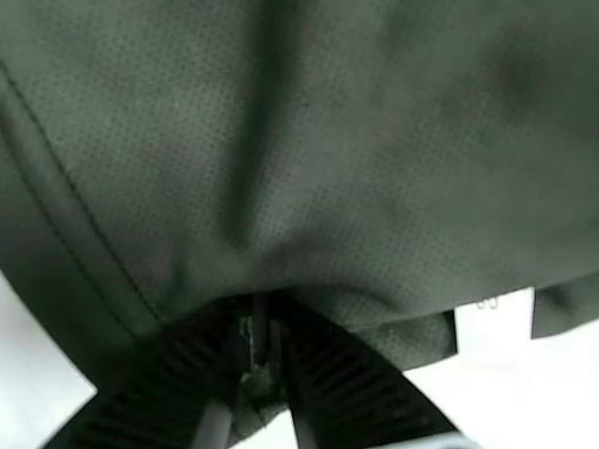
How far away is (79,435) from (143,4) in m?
0.078

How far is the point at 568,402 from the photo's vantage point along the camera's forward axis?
0.141m

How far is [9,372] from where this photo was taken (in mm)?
137

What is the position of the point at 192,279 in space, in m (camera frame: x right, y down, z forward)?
(-0.024, 0.012, 0.119)

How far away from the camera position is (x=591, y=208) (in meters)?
0.118

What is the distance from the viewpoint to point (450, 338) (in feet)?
0.431

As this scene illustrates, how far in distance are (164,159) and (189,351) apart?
0.131ft

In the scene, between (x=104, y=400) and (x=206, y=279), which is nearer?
(x=104, y=400)

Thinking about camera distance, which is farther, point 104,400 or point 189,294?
point 189,294

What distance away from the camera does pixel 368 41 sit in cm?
10.4

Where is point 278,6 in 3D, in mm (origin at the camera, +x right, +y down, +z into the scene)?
(-4, -42, 101)

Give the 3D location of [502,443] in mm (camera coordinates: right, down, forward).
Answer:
(56, 60, 147)

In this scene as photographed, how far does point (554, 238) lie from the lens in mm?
119

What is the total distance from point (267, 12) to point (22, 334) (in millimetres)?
98

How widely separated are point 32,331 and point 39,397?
0.82 inches

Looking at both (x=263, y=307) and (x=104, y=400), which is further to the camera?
(x=263, y=307)

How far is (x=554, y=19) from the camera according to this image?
107 millimetres

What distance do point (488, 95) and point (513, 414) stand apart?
8.6 cm

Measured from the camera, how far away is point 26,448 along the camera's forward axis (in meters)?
0.145

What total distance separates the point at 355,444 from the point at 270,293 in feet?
0.157

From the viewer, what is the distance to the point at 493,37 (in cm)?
10.7
